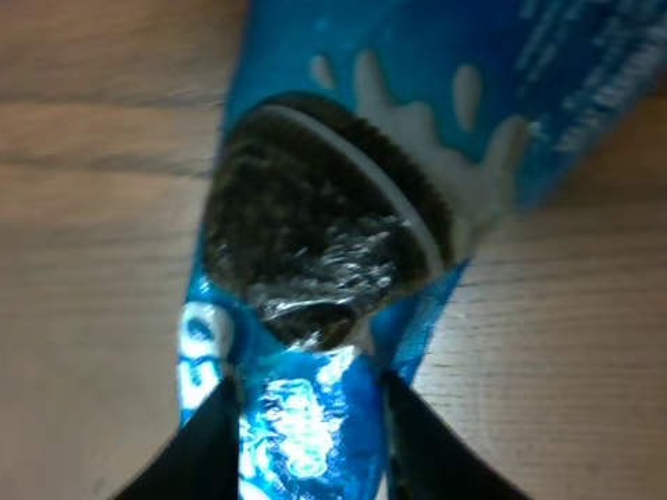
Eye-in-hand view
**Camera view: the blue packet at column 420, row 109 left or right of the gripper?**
Right.

